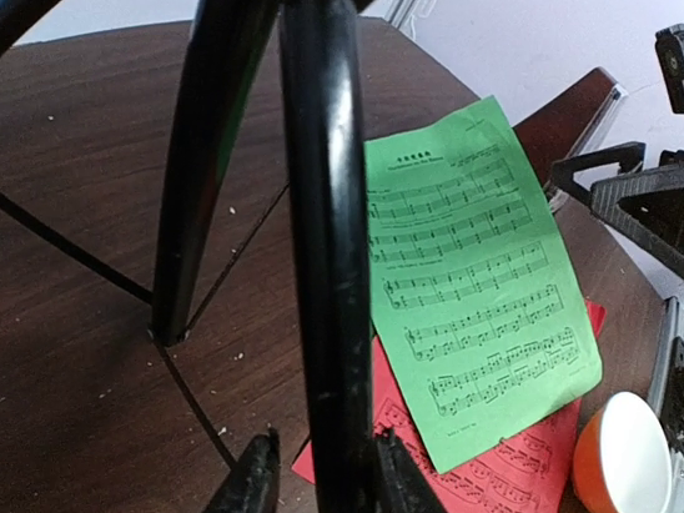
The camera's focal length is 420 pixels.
Input: What's the planar correction from the current tool axis to the tripod leg located at [318, 21] in centimeters? A rough figure will do.
Output: Left: 0 cm, up: 9 cm.
Input: Distance the end effector must still advance to draw even with the green sheet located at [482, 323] in centimeters? A rough figure will do.
Output: 20 cm.
Input: Where does the green sheet sit laterally compared with the fingertips in centimeters? A rough figure will do.
Output: Right: 13 cm.
